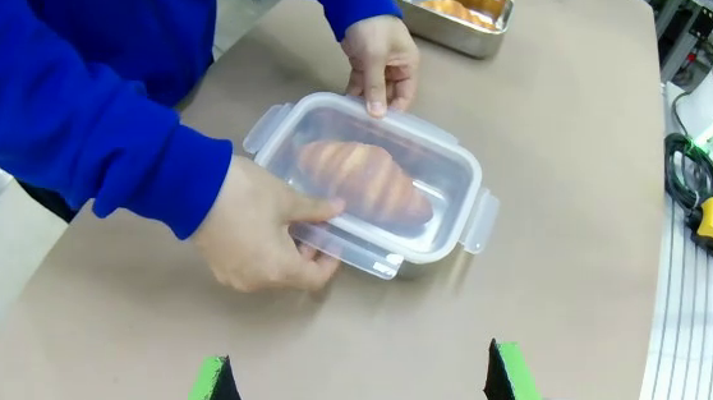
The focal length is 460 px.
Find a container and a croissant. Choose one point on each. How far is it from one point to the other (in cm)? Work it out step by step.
Container: pixel (386, 244), depth ≈ 37.8 cm
Croissant: pixel (355, 173), depth ≈ 42.6 cm
Gap across the image ≈ 6.9 cm
Depth gap = 42.6 − 37.8 = 4.8 cm
Total distance = √(gap across the image² + depth gap²) = √(6.9² + 4.8²) = 8.4 cm
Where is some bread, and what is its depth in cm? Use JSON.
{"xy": [446, 7], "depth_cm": 58.7}
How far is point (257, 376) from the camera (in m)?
0.367
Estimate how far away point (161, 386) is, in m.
0.353
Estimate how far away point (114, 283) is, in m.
0.392
